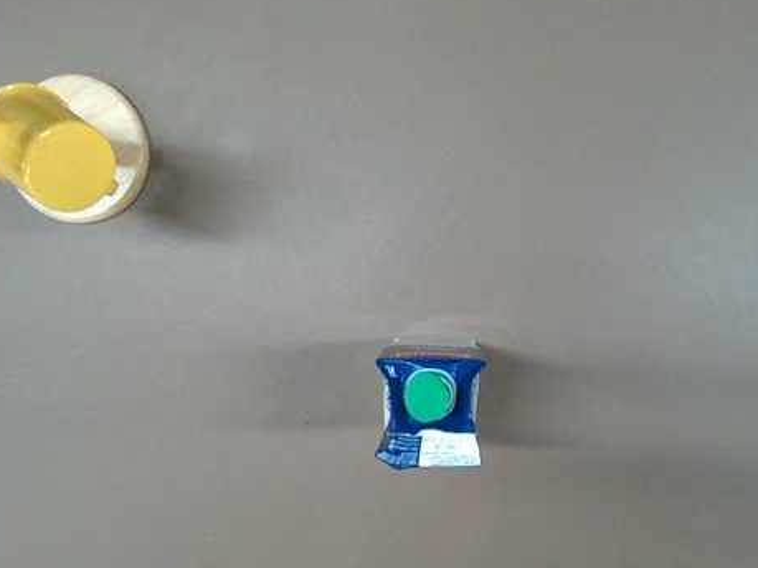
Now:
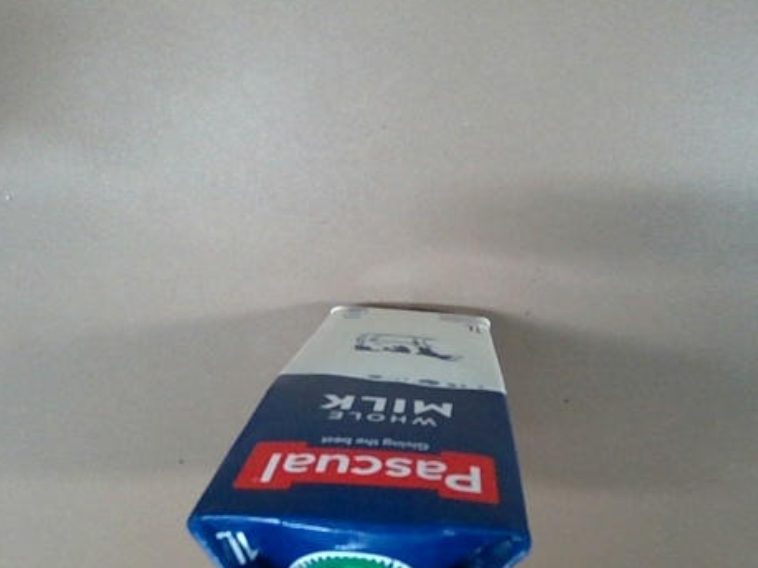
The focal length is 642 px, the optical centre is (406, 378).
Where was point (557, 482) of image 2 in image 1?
[527, 445]
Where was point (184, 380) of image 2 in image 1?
[316, 373]
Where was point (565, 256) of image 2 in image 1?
[533, 314]
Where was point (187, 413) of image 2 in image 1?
[315, 393]
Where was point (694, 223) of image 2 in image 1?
[601, 300]
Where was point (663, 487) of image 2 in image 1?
[589, 451]
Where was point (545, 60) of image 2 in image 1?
[524, 214]
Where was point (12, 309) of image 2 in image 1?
[224, 327]
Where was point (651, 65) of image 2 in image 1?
[576, 220]
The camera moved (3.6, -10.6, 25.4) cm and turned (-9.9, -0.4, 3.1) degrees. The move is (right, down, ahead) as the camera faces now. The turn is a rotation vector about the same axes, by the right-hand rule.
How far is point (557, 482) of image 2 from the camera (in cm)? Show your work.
In image 1: (527, 445)
Lens distortion: small
With the camera's turn undone = (527, 445) rotated by (9.9, 0.4, -3.1) degrees = (532, 327)
Disparity in y = 327 − 482 = -155 px
Pixels from centre = 327 − 378 = -51 px
Depth = (focal length × move down − pixels from centre × move ahead) ÷ disparity = (642 × (-10.6) − (-51) × 25.4) ÷ (-155) = (-6805.2 − (-1295.4)) ÷ (-155) = -5509.8 ÷ (-155) = 35.5 cm
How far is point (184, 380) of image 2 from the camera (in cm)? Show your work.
In image 1: (316, 373)
Lens distortion: small
With the camera's turn undone = (316, 373) rotated by (9.9, 0.4, -3.1) degrees = (316, 266)
Disparity in x = 316 − 184 = 132 px
Pixels from centre = 316 − 406 = -90 px
Depth = (focal length × move right − pixels from centre × move ahead) ÷ disparity = (642 × 3.6 − (-90) × 25.4) ÷ 132 = (2311.2 − (-2286)) ÷ 132 = 4597.2 ÷ 132 = 34.8 cm
